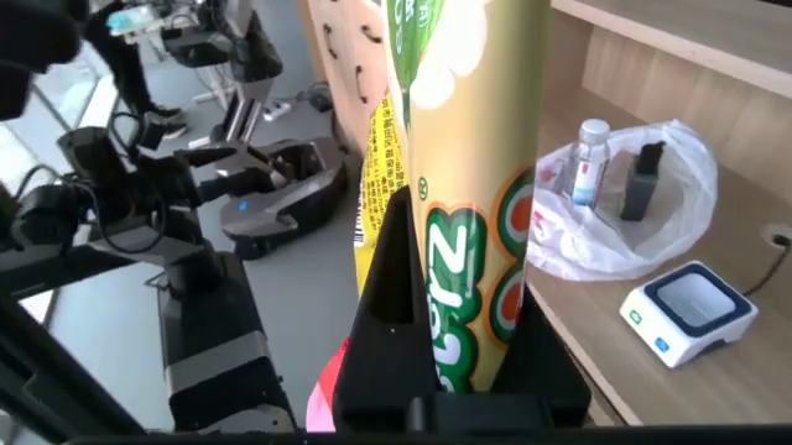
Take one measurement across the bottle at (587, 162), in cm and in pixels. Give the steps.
Actual span ~ 12.7 cm
Opposite edges: (575, 203), (600, 120)
Span in the image = sqrt((600 - 575)**2 + (203 - 120)**2) = 87 px
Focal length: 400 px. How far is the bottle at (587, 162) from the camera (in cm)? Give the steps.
Depth = focal length * actual span / span in the image = 400 * 12.7 / 87 = 58.4 cm
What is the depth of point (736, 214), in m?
0.67
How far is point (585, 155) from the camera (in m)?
0.57
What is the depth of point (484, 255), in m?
0.06
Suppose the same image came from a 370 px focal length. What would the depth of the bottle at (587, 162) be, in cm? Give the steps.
Depth = focal length * actual span / span in the image = 370 * 12.7 / 87 = 54.0 cm
